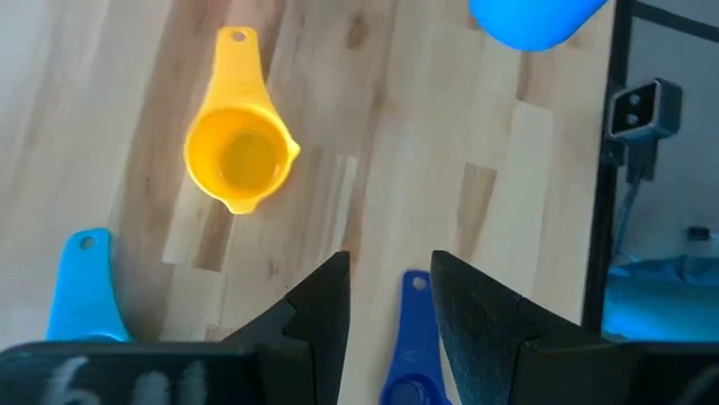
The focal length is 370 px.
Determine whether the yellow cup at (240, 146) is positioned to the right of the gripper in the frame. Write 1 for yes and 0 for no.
0
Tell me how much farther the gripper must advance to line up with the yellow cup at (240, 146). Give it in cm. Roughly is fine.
19 cm.
